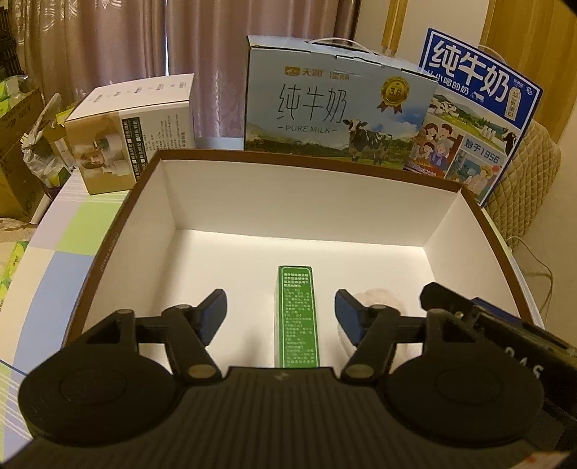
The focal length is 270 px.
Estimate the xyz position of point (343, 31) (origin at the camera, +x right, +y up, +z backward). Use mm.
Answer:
(275, 886, -948)

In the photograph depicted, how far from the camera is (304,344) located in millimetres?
191

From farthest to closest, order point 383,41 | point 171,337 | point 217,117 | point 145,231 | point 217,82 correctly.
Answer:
point 217,117
point 217,82
point 383,41
point 145,231
point 171,337

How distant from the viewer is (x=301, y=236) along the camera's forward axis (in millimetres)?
330

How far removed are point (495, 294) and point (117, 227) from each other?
0.342 meters

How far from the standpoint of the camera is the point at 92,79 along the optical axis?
3.192 ft

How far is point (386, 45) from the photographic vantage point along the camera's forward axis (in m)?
0.689

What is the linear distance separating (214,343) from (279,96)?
29.2 cm

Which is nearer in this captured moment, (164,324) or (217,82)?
(164,324)

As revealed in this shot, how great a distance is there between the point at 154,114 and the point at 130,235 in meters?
0.179

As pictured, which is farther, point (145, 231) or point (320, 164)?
point (320, 164)

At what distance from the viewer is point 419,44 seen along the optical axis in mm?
527

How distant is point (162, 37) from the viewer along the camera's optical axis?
90.0cm

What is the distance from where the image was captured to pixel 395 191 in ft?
0.905

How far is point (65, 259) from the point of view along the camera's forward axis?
10.52 inches

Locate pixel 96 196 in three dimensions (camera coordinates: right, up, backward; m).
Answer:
(-0.292, 0.052, -0.348)

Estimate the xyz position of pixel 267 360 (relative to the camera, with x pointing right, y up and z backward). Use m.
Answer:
(-0.014, -0.122, -0.232)

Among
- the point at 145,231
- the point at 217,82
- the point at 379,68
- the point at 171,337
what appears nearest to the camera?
the point at 171,337

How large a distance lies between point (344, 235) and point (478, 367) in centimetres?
28.0

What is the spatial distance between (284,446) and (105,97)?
0.436 meters

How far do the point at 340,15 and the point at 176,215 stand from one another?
1161mm

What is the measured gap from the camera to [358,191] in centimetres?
27.8

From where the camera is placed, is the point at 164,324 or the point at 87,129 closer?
the point at 164,324
